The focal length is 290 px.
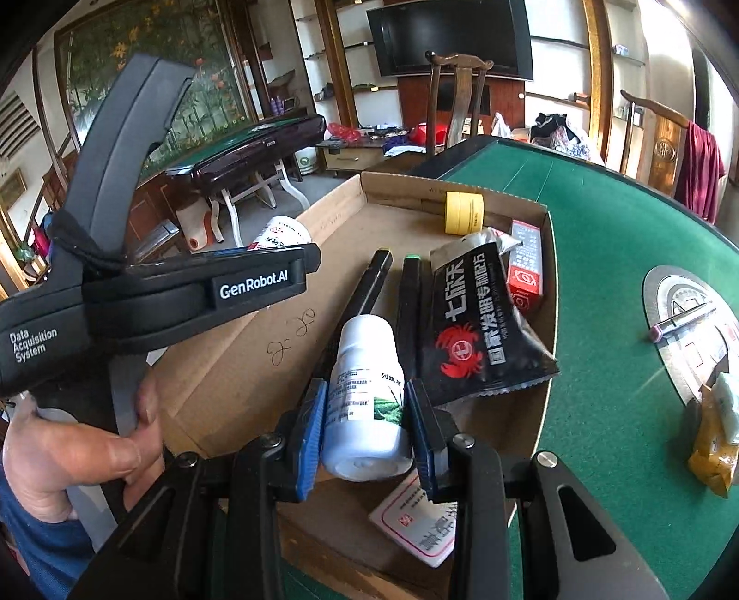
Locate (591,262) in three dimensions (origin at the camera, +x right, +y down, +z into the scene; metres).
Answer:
(0.217, -0.049, 0.208)

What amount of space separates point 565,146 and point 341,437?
73.94 inches

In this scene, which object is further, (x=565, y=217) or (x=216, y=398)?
(x=565, y=217)

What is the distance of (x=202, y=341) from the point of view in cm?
17.4

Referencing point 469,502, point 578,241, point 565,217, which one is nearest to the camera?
point 469,502

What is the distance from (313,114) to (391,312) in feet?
5.92

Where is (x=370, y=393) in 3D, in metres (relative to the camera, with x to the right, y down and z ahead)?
(0.001, 0.029, 0.102)

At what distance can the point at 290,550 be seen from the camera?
0.326 ft

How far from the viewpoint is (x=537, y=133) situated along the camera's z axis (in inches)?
52.09

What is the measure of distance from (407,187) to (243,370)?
0.23 meters

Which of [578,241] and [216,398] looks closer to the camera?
[216,398]

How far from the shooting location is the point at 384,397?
0.333 ft

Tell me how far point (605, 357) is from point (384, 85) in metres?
2.70

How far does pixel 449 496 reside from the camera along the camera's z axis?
0.209 ft

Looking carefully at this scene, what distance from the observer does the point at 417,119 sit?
203.9 cm

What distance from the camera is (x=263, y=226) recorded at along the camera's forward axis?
2.01 m

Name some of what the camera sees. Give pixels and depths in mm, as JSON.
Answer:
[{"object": "black markers", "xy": [406, 295], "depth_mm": 179}]

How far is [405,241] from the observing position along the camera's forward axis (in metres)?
0.24
